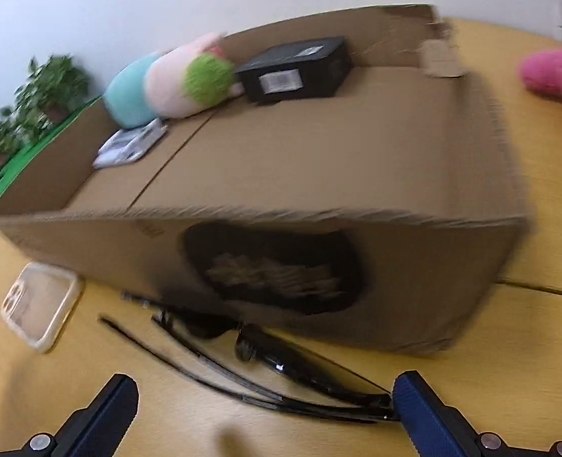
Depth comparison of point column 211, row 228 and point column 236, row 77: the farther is point column 236, row 77.
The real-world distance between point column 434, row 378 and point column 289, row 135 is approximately 8.4 inches.
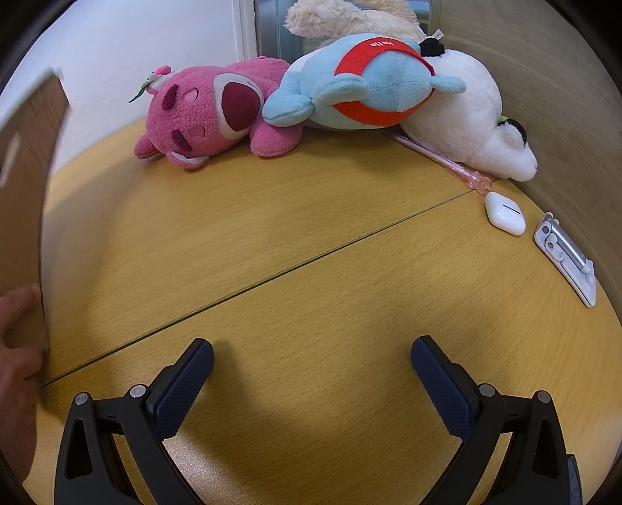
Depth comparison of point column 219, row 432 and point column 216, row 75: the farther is point column 216, row 75.
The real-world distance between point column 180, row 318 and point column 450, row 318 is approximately 6.2 inches.
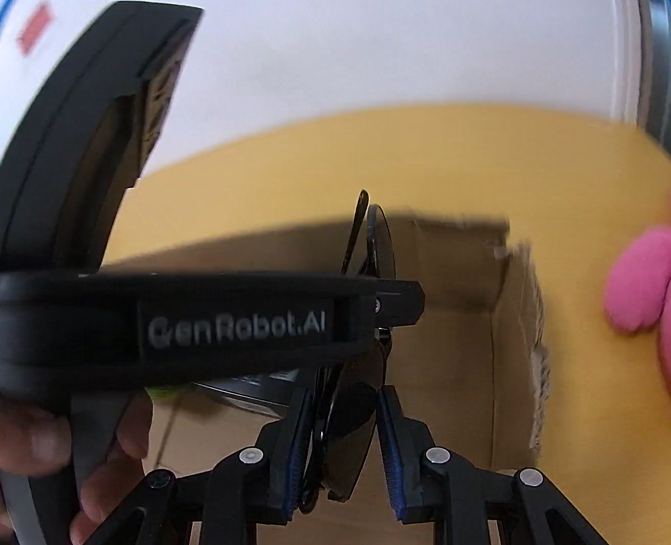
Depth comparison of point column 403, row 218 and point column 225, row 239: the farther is point column 225, row 239.
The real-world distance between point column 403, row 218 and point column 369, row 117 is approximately 18.0 inches.
